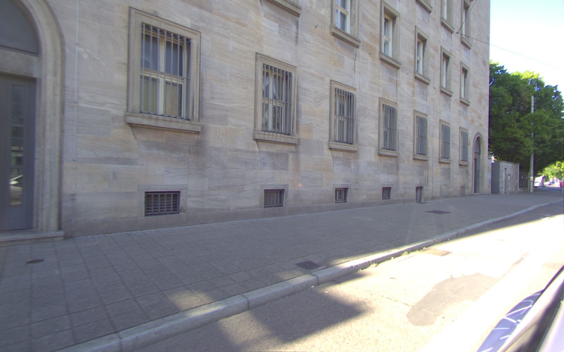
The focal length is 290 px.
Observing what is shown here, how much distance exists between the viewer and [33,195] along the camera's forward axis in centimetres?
551

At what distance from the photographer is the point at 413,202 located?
1474 centimetres

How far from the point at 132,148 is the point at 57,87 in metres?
1.65

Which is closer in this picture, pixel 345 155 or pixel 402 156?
pixel 345 155

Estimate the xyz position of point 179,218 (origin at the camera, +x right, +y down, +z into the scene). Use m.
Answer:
(-2.45, 0.97, 6.93)

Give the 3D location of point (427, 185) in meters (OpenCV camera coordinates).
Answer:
(7.95, 0.51, 16.09)

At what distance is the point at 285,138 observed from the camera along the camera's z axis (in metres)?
9.07

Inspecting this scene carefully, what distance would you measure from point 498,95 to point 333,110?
28108 millimetres

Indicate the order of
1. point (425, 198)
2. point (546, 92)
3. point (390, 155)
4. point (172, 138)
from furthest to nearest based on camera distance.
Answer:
point (546, 92) > point (425, 198) > point (390, 155) > point (172, 138)

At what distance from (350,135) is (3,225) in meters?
10.3

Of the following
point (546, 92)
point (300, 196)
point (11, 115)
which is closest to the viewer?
point (11, 115)

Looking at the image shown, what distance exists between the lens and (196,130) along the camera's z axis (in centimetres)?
714

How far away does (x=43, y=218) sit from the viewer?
527cm

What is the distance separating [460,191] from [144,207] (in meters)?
19.8

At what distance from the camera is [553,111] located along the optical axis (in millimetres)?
34762

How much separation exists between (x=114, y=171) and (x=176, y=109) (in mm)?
2090

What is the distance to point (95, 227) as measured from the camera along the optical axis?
19.0ft

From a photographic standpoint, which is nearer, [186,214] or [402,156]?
[186,214]

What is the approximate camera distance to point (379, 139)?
12805 mm

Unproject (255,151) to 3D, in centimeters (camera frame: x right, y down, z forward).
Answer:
(-76, -70, 843)

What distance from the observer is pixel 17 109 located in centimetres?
533

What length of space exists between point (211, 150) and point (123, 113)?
2.17m

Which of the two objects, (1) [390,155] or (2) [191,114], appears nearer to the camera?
(2) [191,114]
